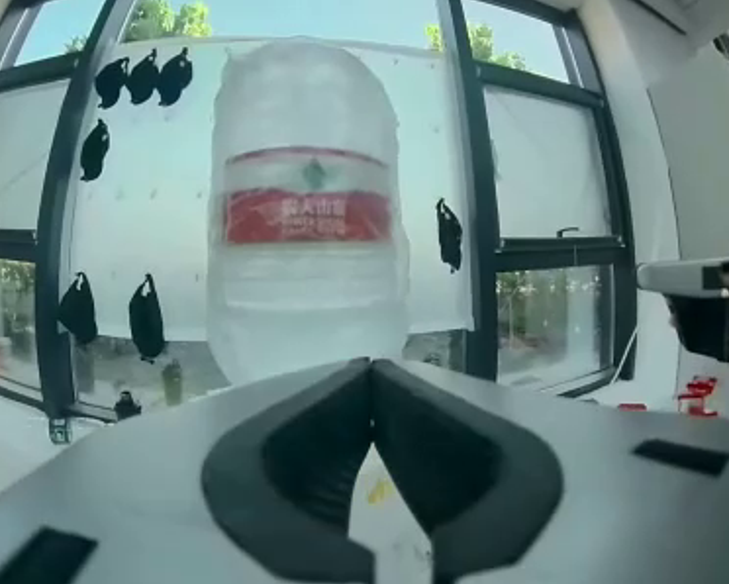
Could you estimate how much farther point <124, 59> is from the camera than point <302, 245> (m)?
0.586
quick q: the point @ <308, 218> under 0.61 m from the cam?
yes
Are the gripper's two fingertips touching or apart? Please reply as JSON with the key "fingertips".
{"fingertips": "touching"}
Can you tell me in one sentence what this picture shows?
A dark two-fingered gripper points toward a large, pale, bottle-shaped object with a red and white label, in front of dark-framed windows with several black items hanging around it.
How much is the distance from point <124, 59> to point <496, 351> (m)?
2.129
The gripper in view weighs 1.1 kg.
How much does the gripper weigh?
The gripper weighs 1.1 kg.
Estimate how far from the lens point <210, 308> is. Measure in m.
0.335
